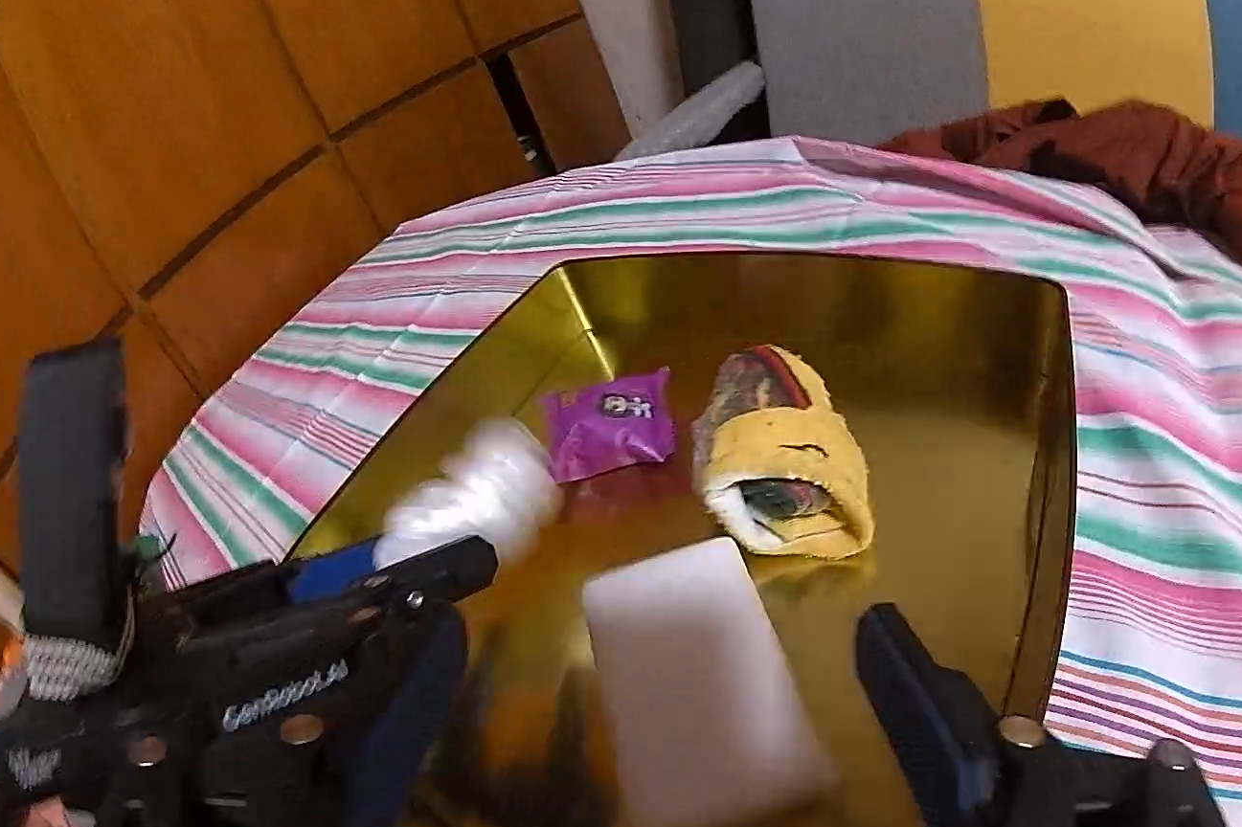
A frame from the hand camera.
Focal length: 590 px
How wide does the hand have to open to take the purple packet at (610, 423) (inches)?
2.2 in.
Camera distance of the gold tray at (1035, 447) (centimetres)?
20.5 cm.
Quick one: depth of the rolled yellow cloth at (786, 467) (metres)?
0.189 m.
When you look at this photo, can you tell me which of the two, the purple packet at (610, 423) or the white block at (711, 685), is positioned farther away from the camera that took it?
The purple packet.
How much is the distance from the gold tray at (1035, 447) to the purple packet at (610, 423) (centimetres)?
18.0 cm.
